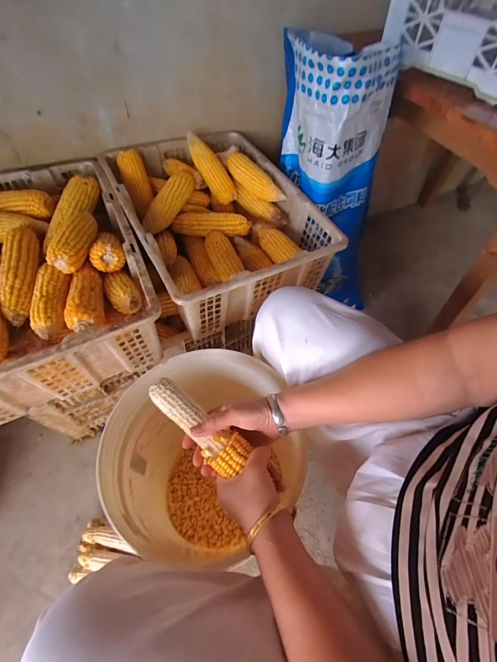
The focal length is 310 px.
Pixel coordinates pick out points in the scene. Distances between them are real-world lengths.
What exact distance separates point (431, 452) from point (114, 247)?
551 millimetres

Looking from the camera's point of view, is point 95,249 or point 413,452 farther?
point 95,249

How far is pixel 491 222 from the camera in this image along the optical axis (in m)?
1.329

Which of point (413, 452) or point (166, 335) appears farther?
point (166, 335)

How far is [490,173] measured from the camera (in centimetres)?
57.7

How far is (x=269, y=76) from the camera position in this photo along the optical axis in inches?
30.66

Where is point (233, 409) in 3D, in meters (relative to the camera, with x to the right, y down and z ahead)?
(-0.017, 0.099, 0.402)

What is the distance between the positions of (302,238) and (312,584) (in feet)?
2.032

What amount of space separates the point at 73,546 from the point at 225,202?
851mm

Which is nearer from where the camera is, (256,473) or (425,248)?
(256,473)

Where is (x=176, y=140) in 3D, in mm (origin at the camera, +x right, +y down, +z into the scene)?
(-170, -461, 769)

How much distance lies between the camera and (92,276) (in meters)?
0.548

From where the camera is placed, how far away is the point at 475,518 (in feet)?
0.729

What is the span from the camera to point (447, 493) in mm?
259

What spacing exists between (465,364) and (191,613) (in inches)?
13.42

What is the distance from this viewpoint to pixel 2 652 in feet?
1.971

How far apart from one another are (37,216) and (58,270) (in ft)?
0.565

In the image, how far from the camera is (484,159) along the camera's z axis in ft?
1.815

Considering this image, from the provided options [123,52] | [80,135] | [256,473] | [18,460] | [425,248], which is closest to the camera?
[256,473]

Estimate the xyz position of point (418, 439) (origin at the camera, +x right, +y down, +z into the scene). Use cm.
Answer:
(19.2, 12.3, 34.5)

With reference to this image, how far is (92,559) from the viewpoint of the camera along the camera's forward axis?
0.640 m

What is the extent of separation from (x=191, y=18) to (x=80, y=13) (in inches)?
9.27

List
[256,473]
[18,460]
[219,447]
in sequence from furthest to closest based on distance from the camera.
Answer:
[18,460]
[219,447]
[256,473]
